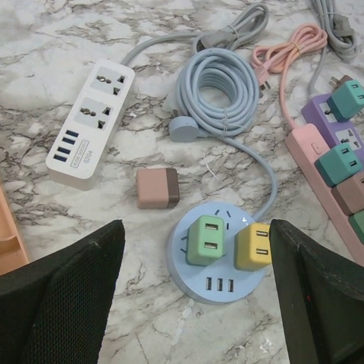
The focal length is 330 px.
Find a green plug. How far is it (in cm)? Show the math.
Position in the image: (205, 239)
Endpoints: (204, 265), (206, 215)
Apparent size = sqrt((206 - 204)^2 + (265 - 215)^2) = 50 px
Actual size: about 4.9 cm
Distance = focal length * actual size / apparent size = 330 * 4.9 / 50 = 32.3 cm
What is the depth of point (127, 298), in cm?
33.1
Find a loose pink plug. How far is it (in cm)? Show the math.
Position in the image: (156, 189)
Endpoints: (137, 188), (179, 188)
Apparent size = 179 - 137 = 42 px
Actual size: about 4.6 cm
Distance = focal length * actual size / apparent size = 330 * 4.6 / 42 = 36.1 cm
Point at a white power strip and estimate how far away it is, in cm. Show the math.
Position in the image: (92, 122)
Endpoints: (69, 113), (114, 133)
Apparent size = sqrt((114 - 69)^2 + (133 - 113)^2) = 49 px
Actual size: about 5.1 cm
Distance = focal length * actual size / apparent size = 330 * 5.1 / 49 = 34.3 cm
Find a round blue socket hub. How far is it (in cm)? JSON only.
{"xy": [214, 283], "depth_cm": 33.5}
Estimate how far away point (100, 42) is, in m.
0.44
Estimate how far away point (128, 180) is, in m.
0.38
